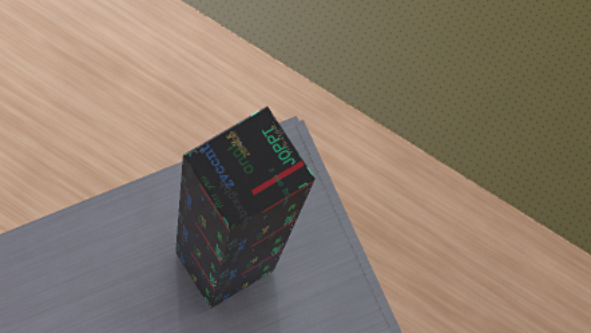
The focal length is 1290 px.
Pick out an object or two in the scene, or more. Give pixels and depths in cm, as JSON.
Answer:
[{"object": "box", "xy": [238, 205], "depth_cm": 50.9}]

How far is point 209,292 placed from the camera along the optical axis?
25.68 inches

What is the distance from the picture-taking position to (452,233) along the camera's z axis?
48.60 inches

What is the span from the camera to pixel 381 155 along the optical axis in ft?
4.10

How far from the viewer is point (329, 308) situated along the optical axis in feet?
2.26

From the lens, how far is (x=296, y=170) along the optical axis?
515 mm

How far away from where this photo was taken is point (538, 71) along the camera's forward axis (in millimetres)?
2204
